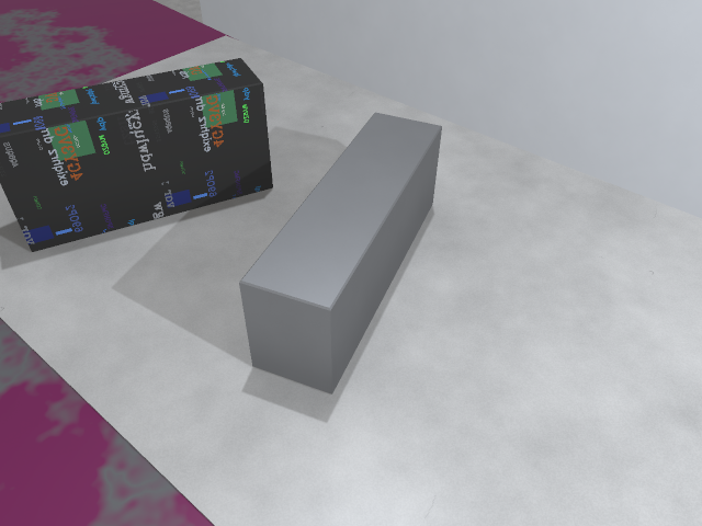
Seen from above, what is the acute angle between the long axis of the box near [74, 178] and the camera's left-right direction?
~26 degrees.
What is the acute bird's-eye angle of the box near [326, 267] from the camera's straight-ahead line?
~22 degrees.
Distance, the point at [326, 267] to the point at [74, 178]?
~0.17 m.
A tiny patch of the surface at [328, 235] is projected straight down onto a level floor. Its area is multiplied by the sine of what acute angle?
~90 degrees.
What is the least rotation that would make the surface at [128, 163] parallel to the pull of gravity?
~0 degrees.
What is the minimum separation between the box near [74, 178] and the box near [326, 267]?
~0.06 m.
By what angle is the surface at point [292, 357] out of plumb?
~0 degrees.
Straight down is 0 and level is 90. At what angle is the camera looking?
~48 degrees.
